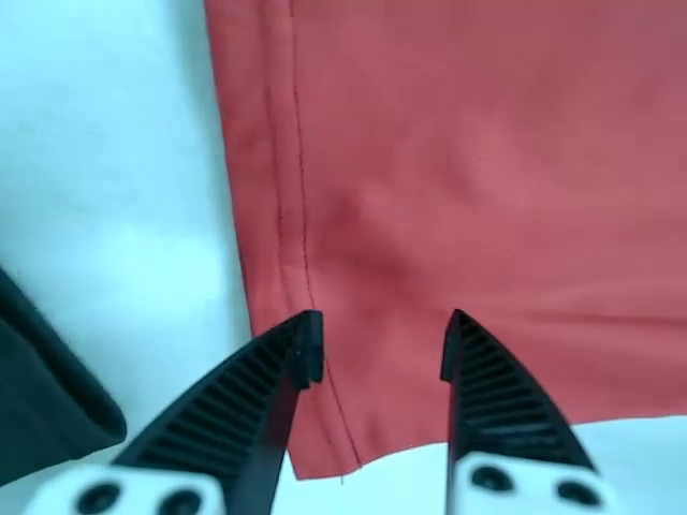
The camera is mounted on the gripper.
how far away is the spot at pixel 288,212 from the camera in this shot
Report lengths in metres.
0.140 m

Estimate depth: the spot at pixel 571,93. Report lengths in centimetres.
12.7 cm

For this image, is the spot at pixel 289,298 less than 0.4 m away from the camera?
yes

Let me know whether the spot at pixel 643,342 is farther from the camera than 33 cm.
no

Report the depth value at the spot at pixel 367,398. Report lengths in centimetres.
17.7 cm

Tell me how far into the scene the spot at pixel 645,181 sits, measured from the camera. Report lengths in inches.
5.5 in

